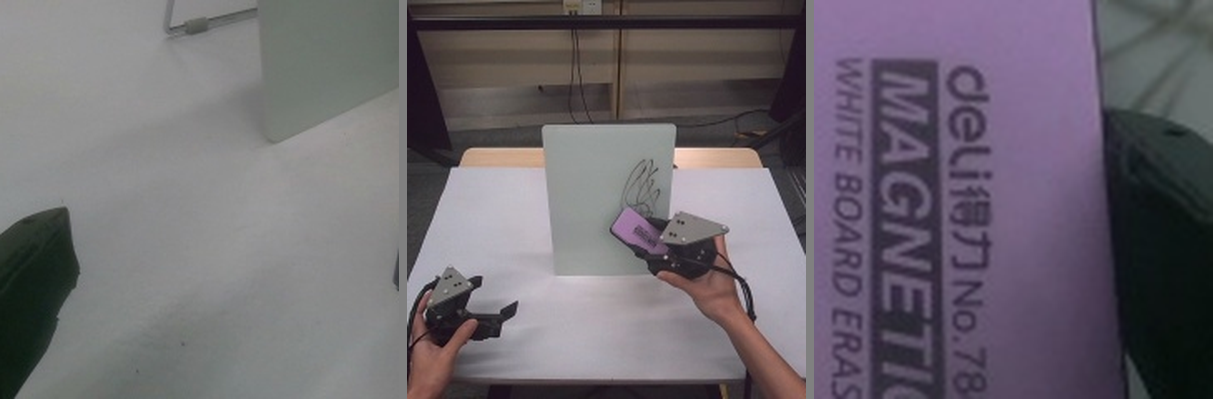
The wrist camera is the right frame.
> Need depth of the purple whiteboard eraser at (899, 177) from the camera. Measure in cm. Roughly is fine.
Around 8cm.
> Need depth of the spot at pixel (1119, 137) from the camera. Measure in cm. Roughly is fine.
Around 9cm.
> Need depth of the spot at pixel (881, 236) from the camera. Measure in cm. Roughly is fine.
Around 8cm.
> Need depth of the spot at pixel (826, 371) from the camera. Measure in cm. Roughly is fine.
Around 8cm.
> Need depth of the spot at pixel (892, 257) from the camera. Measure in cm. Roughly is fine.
Around 8cm.
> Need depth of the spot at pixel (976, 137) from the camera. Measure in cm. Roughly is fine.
Around 8cm.
